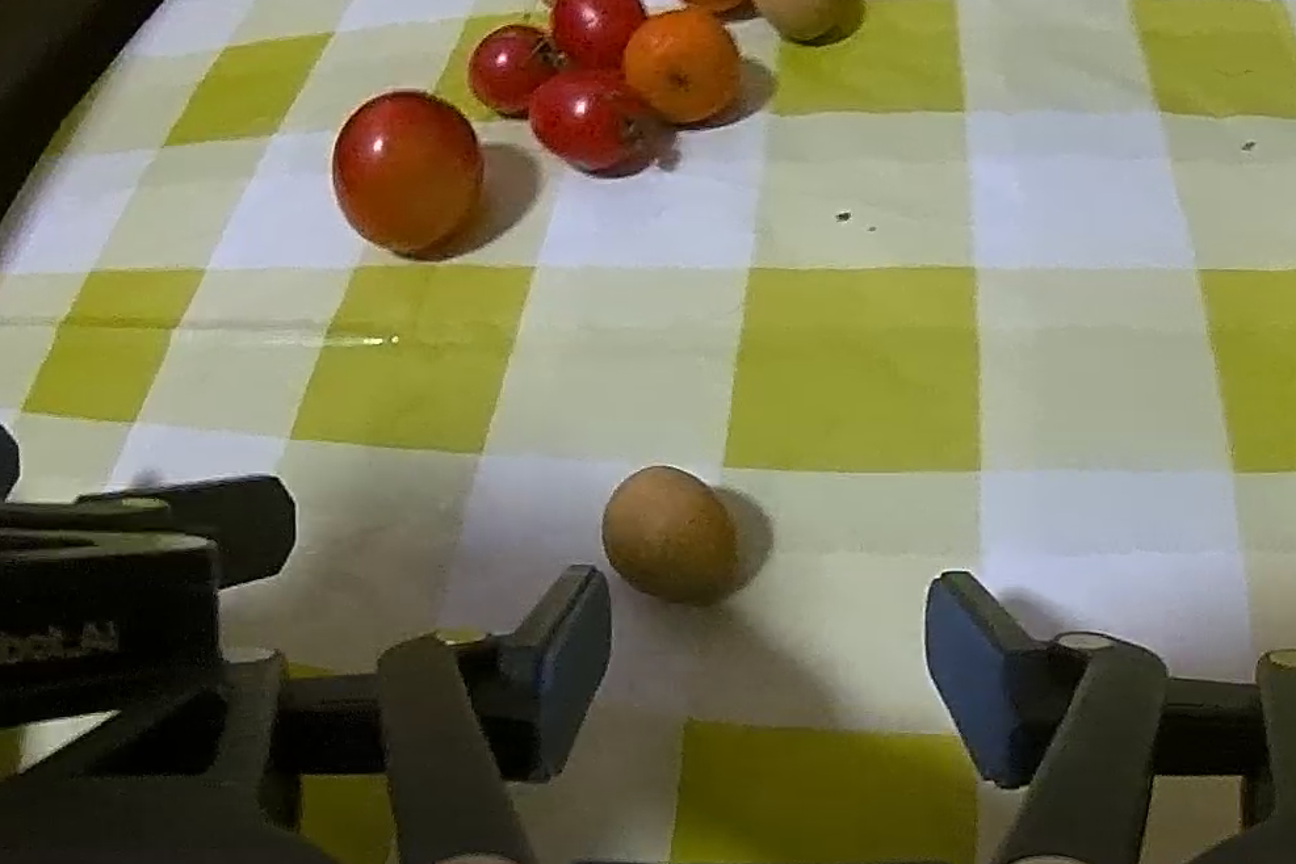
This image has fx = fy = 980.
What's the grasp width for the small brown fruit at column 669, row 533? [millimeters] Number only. 26
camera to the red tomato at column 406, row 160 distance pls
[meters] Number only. 0.231
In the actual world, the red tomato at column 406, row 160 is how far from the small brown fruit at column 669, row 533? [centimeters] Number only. 12.0
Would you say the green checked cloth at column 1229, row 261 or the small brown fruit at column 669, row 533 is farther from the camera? green checked cloth
